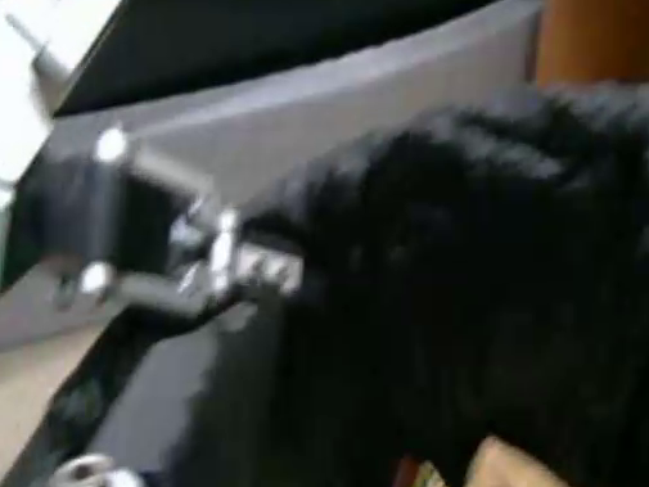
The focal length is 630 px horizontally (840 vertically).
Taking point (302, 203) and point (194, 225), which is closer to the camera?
point (194, 225)

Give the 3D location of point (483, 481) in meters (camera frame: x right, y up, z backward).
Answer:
(0.084, -0.094, -0.317)

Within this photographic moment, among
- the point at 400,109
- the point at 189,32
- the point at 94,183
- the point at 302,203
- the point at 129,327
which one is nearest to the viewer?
the point at 94,183

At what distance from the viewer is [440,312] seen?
0.307m

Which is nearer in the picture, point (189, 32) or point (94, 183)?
point (94, 183)

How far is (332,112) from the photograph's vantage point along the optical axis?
32.36 inches

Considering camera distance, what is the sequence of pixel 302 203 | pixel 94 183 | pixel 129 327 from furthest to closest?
pixel 302 203
pixel 129 327
pixel 94 183

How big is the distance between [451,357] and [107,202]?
17.8cm

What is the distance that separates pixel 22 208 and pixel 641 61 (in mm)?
1147

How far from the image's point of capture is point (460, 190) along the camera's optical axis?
0.282 metres

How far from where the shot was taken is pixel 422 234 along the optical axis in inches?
11.57

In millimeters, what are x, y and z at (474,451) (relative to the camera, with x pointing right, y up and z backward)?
(82, -86, -330)

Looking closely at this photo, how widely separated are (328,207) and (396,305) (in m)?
0.053

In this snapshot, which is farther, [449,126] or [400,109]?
[400,109]

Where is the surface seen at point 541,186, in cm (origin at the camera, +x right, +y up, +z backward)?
(9.6, 1.9, -26.8)

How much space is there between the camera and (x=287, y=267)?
27.7 centimetres

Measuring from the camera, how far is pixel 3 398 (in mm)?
724

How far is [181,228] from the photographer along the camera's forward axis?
23.2cm

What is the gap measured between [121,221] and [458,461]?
208 mm

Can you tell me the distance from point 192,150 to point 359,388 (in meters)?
0.478

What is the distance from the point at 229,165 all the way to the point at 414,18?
315mm

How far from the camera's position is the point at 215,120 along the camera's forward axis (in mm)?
756

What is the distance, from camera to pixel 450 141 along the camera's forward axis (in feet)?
0.904
